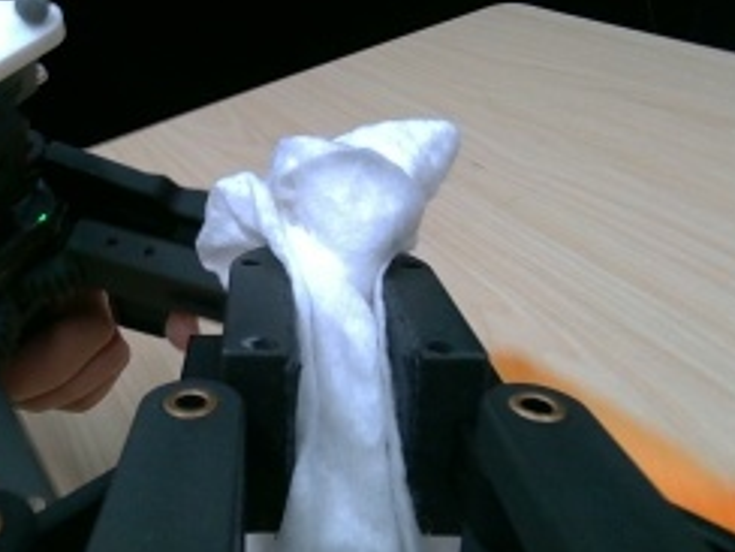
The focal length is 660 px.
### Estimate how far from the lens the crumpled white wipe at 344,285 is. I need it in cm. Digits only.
9.4

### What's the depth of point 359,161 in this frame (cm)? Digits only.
10.8

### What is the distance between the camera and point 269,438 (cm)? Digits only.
7.6

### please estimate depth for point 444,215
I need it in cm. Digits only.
39.6

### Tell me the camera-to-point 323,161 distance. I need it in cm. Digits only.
10.8

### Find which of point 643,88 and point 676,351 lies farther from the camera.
point 643,88

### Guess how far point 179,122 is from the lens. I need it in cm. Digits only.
52.3

